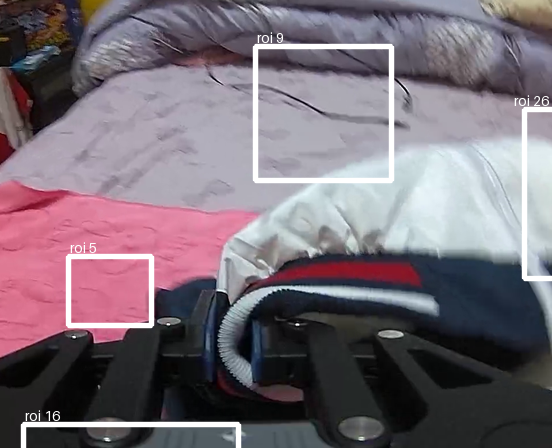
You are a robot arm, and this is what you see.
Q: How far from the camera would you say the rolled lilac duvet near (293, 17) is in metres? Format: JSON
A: {"answer_m": 0.767}
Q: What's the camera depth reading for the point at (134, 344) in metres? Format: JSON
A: {"answer_m": 0.088}
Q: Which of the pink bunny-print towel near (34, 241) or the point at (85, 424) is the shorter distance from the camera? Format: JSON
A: {"answer": "point at (85, 424)"}
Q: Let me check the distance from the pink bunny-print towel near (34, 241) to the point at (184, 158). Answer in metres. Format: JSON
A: {"answer_m": 0.226}
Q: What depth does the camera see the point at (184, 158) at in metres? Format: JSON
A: {"answer_m": 0.544}
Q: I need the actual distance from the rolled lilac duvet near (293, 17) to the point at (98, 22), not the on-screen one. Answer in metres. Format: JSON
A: {"answer_m": 0.449}
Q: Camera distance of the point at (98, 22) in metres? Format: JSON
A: {"answer_m": 0.840}
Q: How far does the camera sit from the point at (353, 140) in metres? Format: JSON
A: {"answer_m": 0.578}
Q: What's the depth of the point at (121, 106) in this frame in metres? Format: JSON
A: {"answer_m": 0.695}
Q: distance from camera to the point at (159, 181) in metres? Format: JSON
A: {"answer_m": 0.499}
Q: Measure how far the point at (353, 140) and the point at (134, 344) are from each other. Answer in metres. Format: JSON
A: {"answer_m": 0.528}
